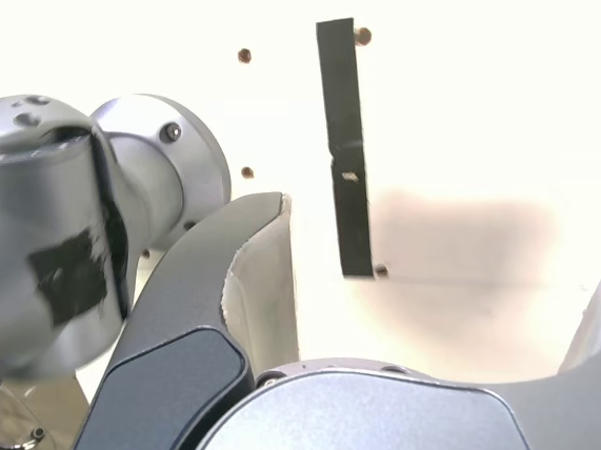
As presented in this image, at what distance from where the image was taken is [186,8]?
0.220 m

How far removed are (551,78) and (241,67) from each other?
0.152 meters

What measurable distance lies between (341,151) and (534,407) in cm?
18.8

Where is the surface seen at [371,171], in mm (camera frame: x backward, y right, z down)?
(-233, 39, -30)

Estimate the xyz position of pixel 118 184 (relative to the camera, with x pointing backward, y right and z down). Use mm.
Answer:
(-186, -84, -19)

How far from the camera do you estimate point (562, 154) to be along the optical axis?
204 mm

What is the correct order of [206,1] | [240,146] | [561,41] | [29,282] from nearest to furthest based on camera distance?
[29,282]
[561,41]
[206,1]
[240,146]

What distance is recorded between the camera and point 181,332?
0.073 meters

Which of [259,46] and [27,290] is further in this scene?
[259,46]

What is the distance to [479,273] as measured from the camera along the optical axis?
0.794 feet

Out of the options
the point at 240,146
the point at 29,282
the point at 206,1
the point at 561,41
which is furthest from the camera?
the point at 240,146

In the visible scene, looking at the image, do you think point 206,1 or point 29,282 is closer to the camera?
point 29,282

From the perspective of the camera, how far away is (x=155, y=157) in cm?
23.1

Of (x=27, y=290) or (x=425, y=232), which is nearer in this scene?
(x=27, y=290)

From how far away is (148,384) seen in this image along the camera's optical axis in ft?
0.213

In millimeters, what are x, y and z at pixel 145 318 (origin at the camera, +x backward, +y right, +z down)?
(-77, -29, 18)

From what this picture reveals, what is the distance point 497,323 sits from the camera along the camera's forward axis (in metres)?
0.253

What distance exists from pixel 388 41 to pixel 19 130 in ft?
0.539

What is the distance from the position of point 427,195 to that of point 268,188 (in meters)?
0.093

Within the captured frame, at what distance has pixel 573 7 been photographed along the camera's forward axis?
180mm

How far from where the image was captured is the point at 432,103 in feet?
0.688

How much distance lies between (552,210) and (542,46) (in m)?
0.081

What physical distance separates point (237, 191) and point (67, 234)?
4.61 inches
